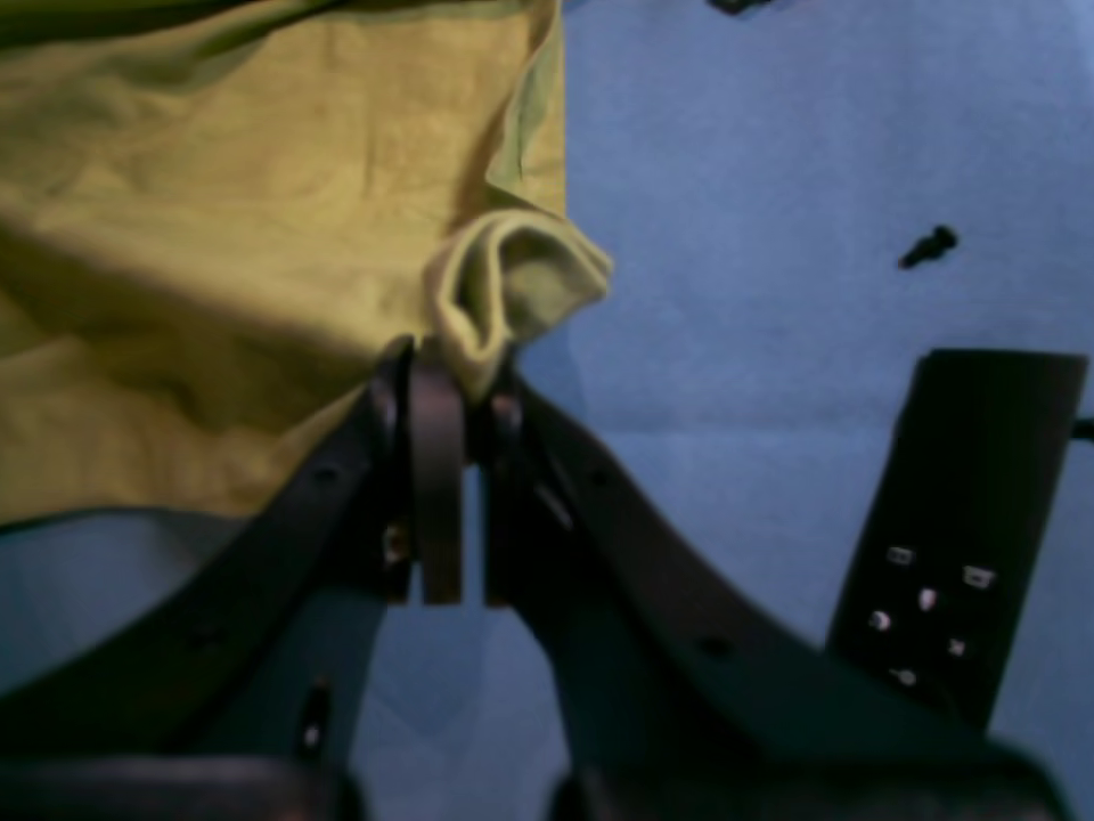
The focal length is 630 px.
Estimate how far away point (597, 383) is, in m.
0.227
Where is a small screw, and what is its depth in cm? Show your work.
Location: (939, 243)
Opposite edges: (906, 268), (952, 231)
Size in the image = √((952 − 906)² + (268 − 231)²) = 59 px
Physical size ≈ 2.0 cm
Distance = focal length × physical size / size in the image = 630 × 2.0 / 59 = 21.4 cm
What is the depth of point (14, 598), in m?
0.233
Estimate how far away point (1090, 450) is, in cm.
19.4
